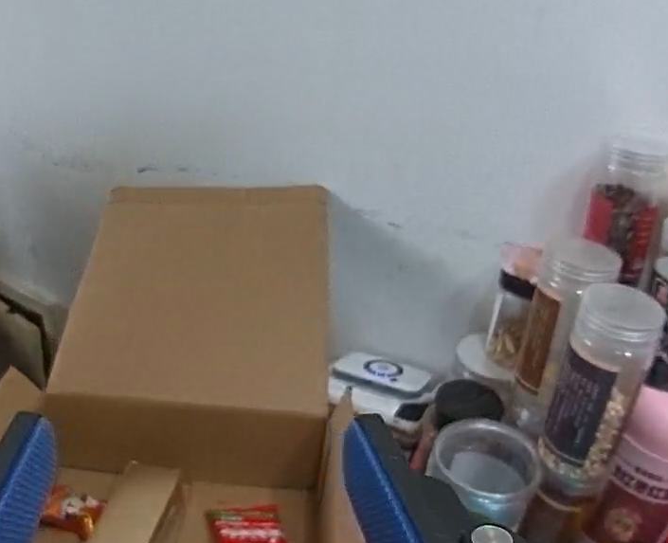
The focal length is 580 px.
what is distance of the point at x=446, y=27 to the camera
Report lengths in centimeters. The point at x=446, y=27 sits about 47.5 cm away.
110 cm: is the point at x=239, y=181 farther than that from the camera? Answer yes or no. No.
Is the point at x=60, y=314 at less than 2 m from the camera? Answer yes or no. Yes.
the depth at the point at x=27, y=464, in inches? It's about 3.7 in away.
